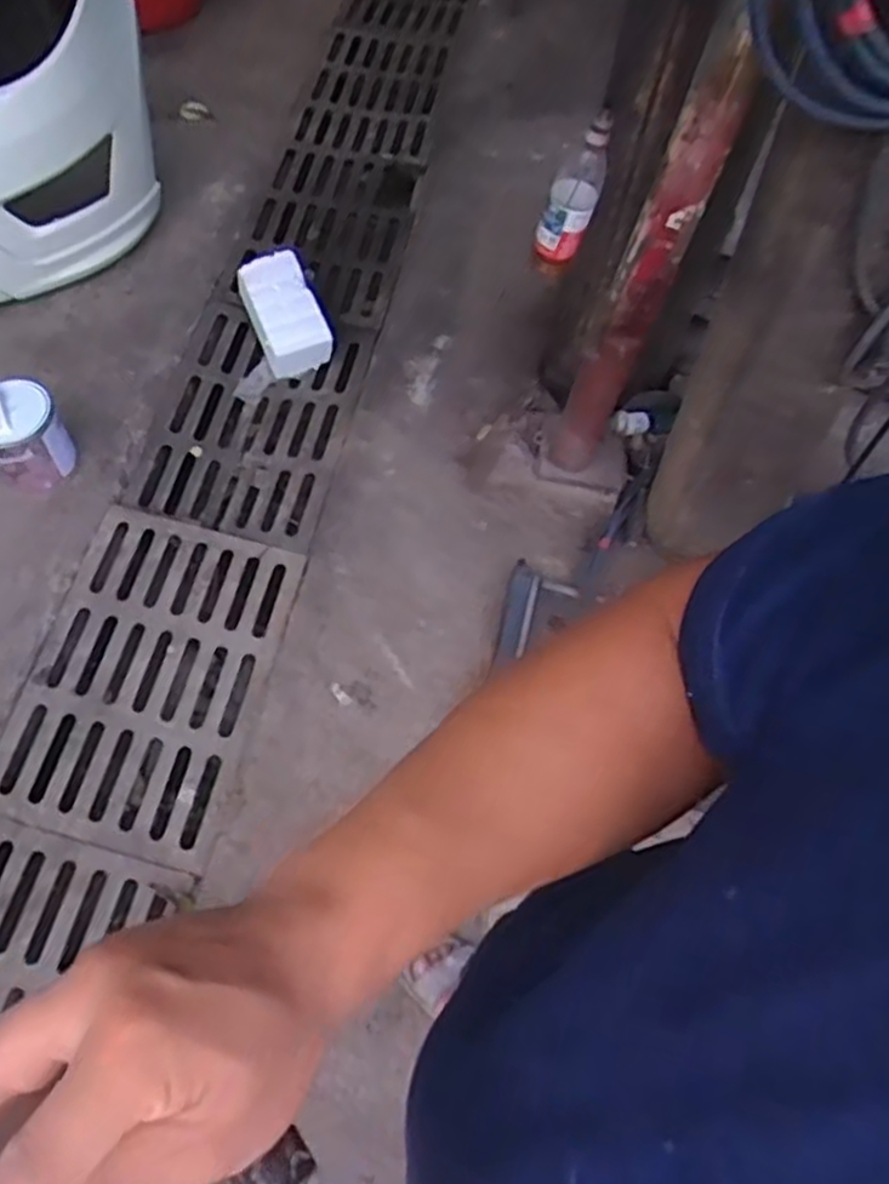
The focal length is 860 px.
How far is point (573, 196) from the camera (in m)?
1.169
